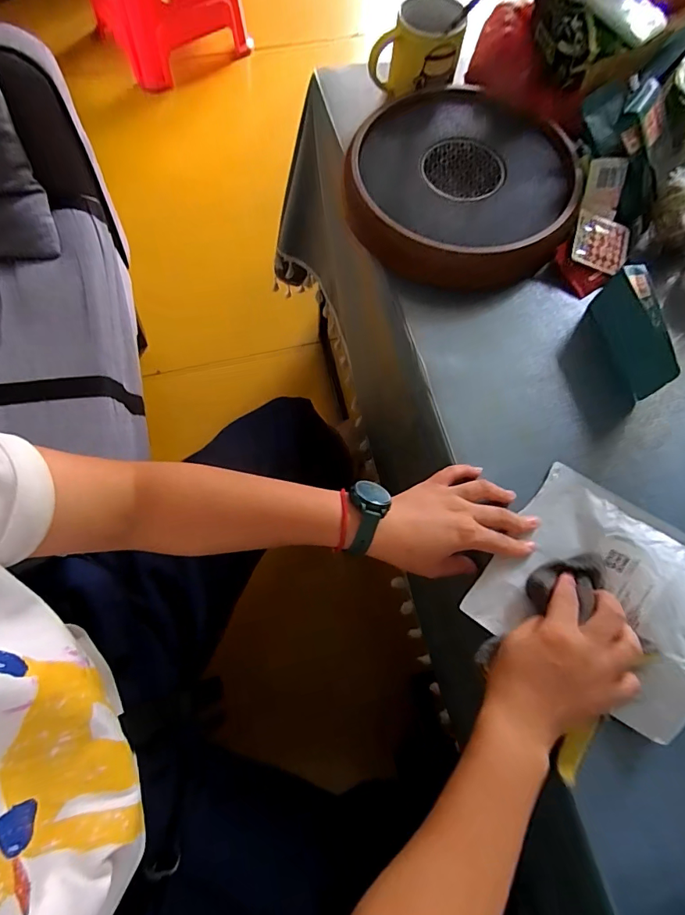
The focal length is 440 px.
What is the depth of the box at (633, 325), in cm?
45.5
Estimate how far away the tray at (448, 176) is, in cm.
52.8
